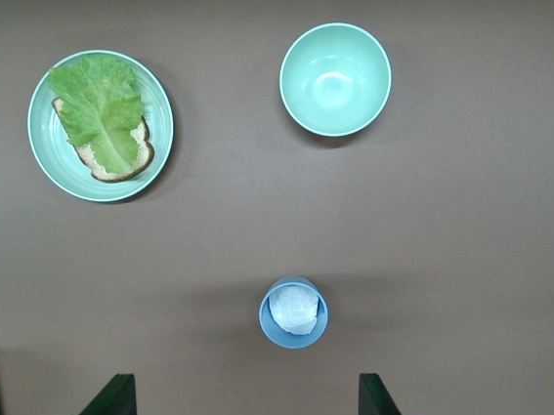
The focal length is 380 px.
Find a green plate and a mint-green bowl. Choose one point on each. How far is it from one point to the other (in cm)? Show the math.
Green plate: at (40, 146), depth ≈ 51.6 cm
Mint-green bowl: at (335, 78), depth ≈ 49.9 cm
Offset in the image plane ≈ 41.1 cm
Depth offset = 51.6 − 49.9 = 1.7 cm
Total distance = √(offset in the image plane² + depth offset²) = √(41.1² + 1.7²) = 41.1 cm
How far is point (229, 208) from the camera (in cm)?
53.4
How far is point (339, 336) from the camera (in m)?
0.545
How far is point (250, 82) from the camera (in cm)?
51.6
